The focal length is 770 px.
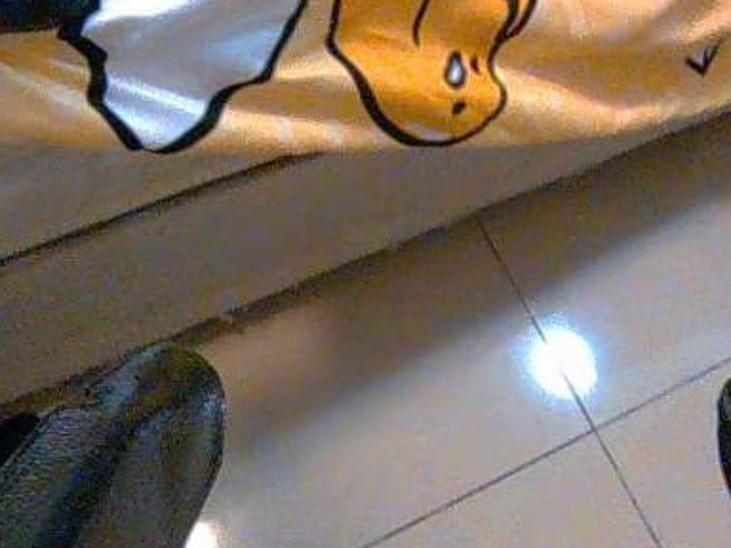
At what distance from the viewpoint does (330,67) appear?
14.05 inches

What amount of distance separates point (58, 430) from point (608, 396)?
0.741 metres

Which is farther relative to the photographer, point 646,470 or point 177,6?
point 646,470

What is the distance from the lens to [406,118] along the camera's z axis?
394 mm

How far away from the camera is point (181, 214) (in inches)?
21.42

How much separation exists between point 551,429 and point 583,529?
9.9 centimetres

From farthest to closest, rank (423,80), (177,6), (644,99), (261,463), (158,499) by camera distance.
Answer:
(261,463) > (644,99) > (423,80) > (177,6) > (158,499)

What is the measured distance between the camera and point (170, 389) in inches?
3.44

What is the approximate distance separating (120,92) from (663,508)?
2.095 ft

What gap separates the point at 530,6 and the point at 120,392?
378mm

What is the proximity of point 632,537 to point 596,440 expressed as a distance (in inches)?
3.81

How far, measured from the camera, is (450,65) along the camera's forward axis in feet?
1.330

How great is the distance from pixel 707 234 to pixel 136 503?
850 mm

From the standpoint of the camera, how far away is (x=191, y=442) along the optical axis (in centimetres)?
9.1

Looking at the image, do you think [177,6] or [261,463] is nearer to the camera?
[177,6]

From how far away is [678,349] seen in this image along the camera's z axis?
781 mm

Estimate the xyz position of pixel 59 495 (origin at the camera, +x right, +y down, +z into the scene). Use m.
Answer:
(-0.026, 0.019, 0.066)

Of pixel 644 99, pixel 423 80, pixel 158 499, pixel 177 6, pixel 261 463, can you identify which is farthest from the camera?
pixel 261 463

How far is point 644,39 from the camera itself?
1.536 ft

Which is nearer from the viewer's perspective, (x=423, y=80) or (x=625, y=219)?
(x=423, y=80)

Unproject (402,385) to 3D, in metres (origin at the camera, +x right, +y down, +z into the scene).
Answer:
(0.036, 0.108, 0.735)

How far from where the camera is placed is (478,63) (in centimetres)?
41.9

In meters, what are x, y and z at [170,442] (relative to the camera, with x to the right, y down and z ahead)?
(-0.021, 0.018, 0.083)
